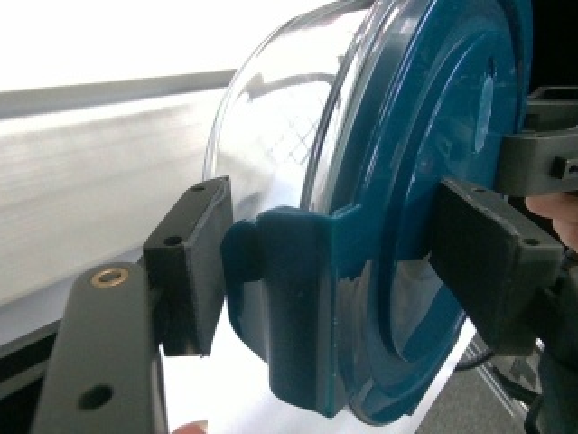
Estimate the distance between the camera and the spot at (409, 259). In inches, please. Leave out the unit. -> 4.0
Say whether the spot at (199, 125) sits closer to the lens than the spot at (185, 340) does. -> No
depth check: the spot at (504, 279) vs the spot at (447, 134), which is farther -> spot at (447, 134)
